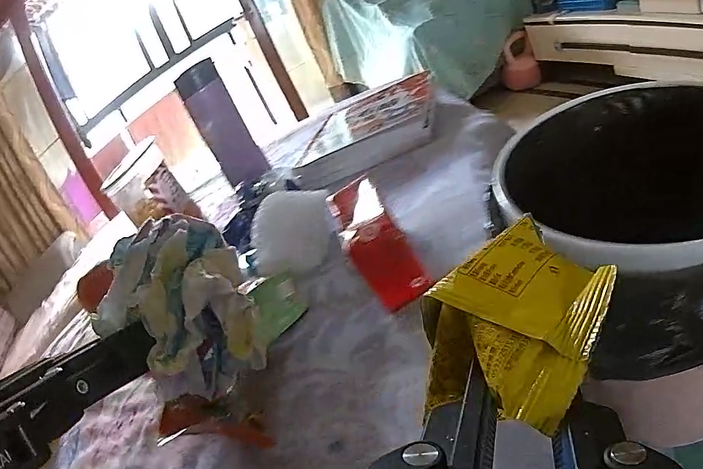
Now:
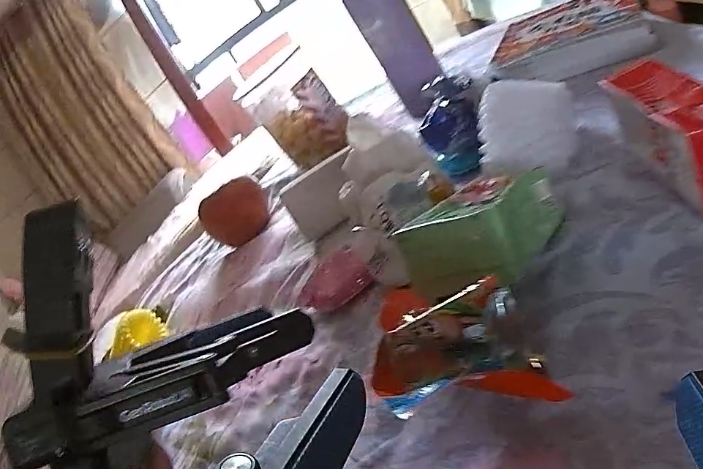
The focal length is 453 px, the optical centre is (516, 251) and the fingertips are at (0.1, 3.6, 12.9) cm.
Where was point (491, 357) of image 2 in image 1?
[229, 414]
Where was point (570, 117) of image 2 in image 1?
[326, 224]
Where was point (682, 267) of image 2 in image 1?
[368, 350]
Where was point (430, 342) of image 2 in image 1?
[193, 401]
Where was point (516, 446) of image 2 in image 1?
out of view
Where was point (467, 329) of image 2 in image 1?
[207, 398]
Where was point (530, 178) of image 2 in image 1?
[275, 281]
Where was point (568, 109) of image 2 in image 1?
[324, 217]
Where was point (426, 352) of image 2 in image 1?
[191, 408]
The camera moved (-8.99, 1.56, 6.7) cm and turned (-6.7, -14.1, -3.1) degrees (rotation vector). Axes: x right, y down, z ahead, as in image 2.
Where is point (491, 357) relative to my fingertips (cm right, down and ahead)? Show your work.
Same point in image 1: (229, 414)
Lens distortion: too large to triangulate
Estimated depth ≈ 14.3 cm
Right of the camera = (x - centre x) · depth / focal length = (491 - 516) · 14.3 / 453 = -0.8 cm
Down from the camera = (y - centre y) · depth / focal length = (357 - 251) · 14.3 / 453 = 3.3 cm
From the fingertips = (right, down, depth) - fingertips = (-0.8, 3.3, 14.3) - (0.1, 3.6, 12.9) = (-0.9, -0.3, 1.4) cm
Between the fingers? maybe
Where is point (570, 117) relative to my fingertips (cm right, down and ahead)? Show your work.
Same point in image 1: (326, 224)
Lens distortion: too large to triangulate
Estimated depth ≈ 26.8 cm
Right of the camera ≈ 3.3 cm
Down from the camera ≈ -8.2 cm
From the fingertips = (right, down, depth) - fingertips = (3.3, -8.2, 26.8) - (0.1, 3.6, 12.9) = (3.2, -11.8, 13.9) cm
Between the fingers? no
